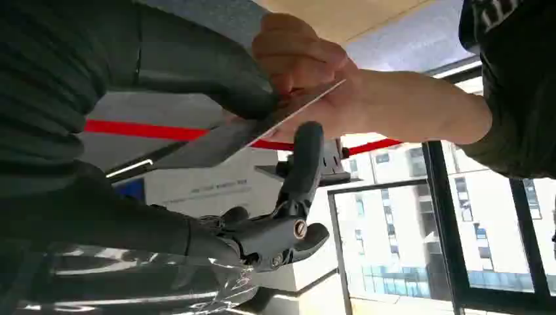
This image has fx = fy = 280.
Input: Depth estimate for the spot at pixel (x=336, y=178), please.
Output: 124.9 cm
